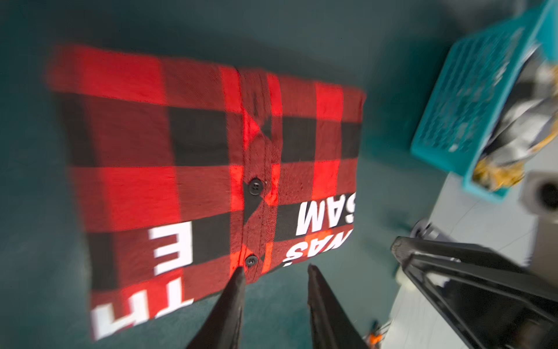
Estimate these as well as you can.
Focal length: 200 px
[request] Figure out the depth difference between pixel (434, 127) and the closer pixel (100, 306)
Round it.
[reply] 18 cm
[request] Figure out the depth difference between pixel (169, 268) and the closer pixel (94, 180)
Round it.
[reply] 3 cm
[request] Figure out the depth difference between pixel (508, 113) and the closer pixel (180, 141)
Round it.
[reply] 17 cm
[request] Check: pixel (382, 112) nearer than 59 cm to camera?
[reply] Yes
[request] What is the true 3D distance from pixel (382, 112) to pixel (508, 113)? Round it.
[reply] 21 cm
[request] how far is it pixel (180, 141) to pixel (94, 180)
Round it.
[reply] 6 cm
